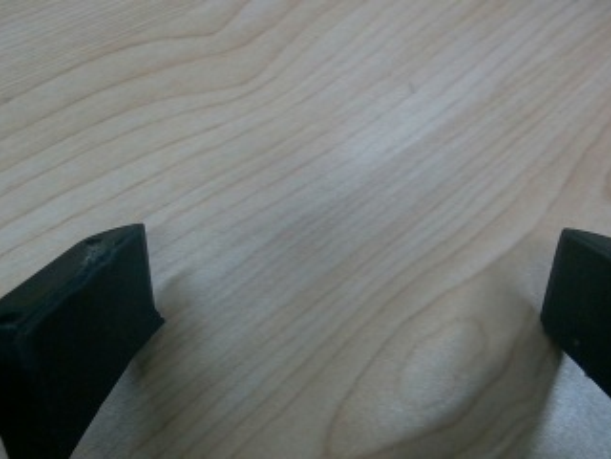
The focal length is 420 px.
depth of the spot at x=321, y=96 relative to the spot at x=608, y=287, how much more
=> 2 inches
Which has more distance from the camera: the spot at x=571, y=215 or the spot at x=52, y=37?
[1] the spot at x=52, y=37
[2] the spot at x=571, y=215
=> 1
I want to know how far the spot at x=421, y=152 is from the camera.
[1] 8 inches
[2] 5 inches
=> 2
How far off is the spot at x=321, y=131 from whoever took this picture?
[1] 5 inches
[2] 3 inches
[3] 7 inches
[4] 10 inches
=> 1
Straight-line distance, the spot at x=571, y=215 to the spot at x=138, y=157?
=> 5 inches
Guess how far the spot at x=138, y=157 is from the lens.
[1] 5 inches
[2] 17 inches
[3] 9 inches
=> 1
